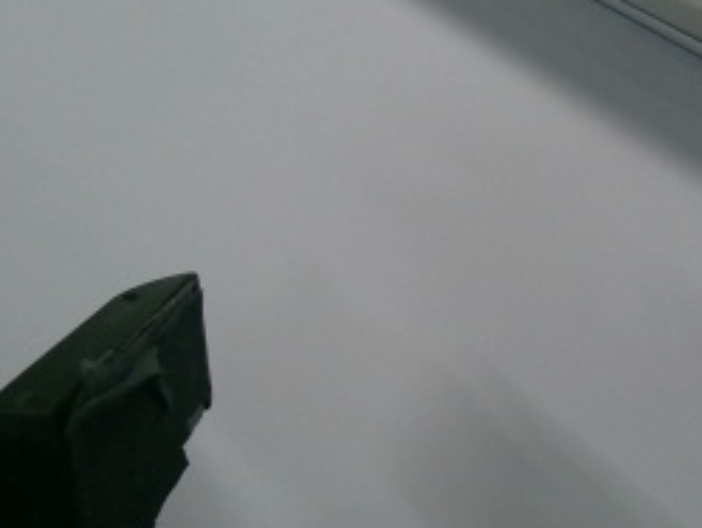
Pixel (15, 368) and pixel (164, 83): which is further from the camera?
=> Pixel (164, 83)
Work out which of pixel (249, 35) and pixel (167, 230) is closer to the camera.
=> Pixel (167, 230)
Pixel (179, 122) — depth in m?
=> Approximately 0.206m
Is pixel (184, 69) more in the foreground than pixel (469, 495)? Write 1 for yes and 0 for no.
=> 0
